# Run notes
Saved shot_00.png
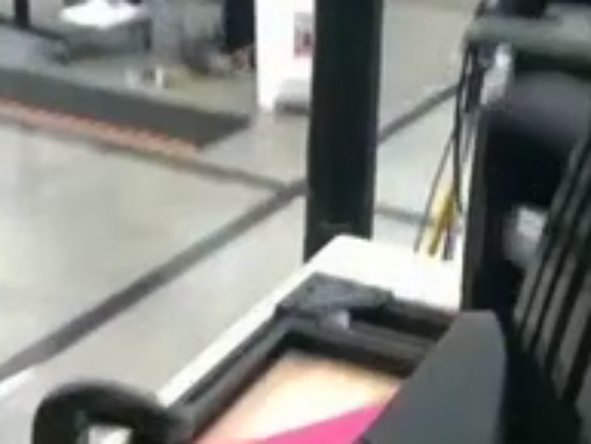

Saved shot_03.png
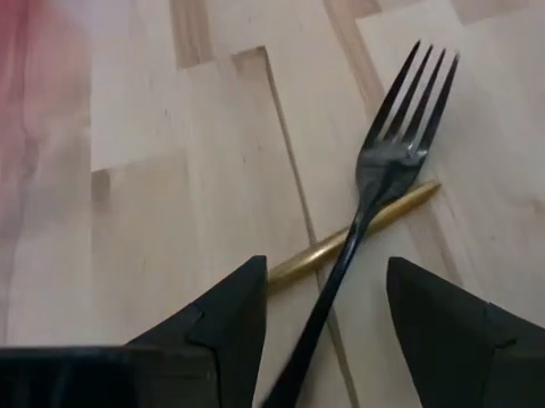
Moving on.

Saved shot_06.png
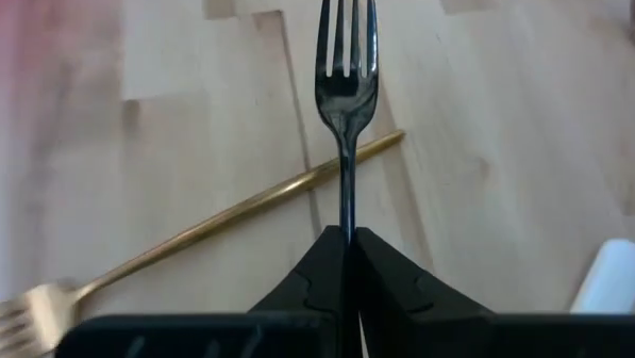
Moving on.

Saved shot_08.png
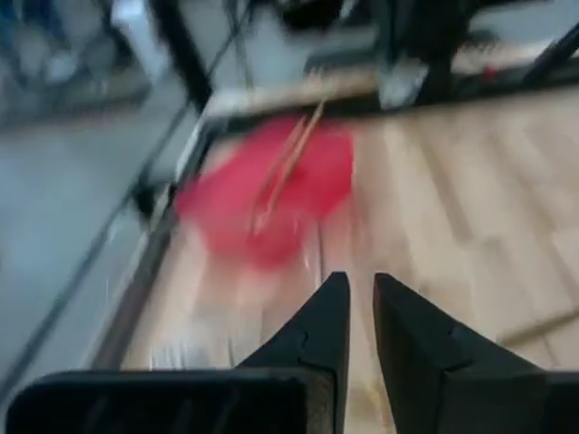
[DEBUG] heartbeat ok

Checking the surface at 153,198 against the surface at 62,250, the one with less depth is the surface at 153,198.
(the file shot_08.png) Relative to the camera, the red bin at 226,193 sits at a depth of 0.46 m.
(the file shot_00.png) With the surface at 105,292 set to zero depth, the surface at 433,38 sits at 2.20 m.
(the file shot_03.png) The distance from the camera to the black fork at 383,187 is 0.13 m.
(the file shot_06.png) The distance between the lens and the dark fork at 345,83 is 0.11 m.
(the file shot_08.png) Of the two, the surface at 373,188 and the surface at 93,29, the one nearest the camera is the surface at 373,188.
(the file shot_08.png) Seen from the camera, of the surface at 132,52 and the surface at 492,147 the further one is the surface at 132,52.
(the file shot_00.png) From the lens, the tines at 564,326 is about 0.09 m away.
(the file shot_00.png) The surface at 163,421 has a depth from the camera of 0.52 m.
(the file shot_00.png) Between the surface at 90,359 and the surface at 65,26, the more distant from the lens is the surface at 65,26.
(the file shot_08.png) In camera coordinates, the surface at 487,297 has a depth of 0.32 m.
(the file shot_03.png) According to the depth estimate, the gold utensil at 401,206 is 0.13 m from the camera.
